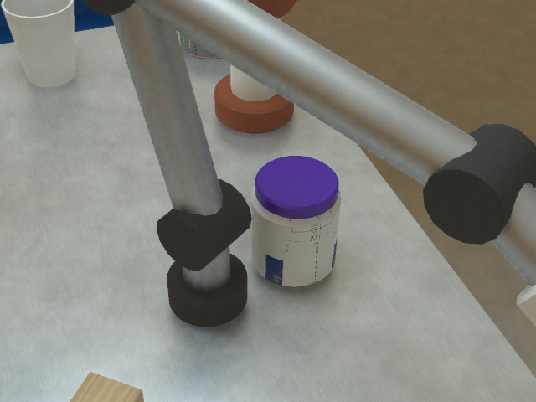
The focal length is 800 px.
1. Distance from the cup near (43, 38) to the jar near (295, 220) in m? Answer in JSON.
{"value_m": 0.448}
2. Give me the range from the camera to the cup near (43, 38). Answer in m. Answer in JSON.
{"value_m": 0.971}
3. i need the depth for the point at (46, 13)
Answer in m. Answer in JSON.
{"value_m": 1.029}
4. Please report the distance between the lens and the jar near (295, 220). Answer in m. Answer in JSON.
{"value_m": 0.712}
5. is the point at (508, 73) more distant from the lens than the point at (515, 149)
Answer in JSON.
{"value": true}
6. Less than 0.4 m from the camera: is that where the point at (259, 144) is? Answer in JSON.
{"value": false}
7. Is it the point at (325, 169) or the point at (252, 96) that's closer to the camera? Answer in JSON.
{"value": "point at (325, 169)"}
8. Camera distance of the point at (197, 261) in m? Answer in JSON.
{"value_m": 0.675}
